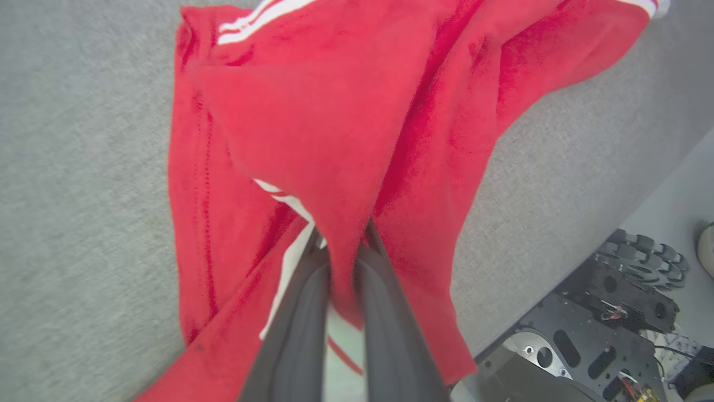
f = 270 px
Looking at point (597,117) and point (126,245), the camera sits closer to point (126,245).
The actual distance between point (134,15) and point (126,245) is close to 12.0 centimetres.
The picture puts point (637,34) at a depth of 15.6 centimetres.
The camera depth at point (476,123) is 14.9 centimetres.
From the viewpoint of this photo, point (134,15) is 13.8 centimetres away.
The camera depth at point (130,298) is 12.5 centimetres.
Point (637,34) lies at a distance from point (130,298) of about 31.9 centimetres.
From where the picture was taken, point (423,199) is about 13.3 centimetres away.
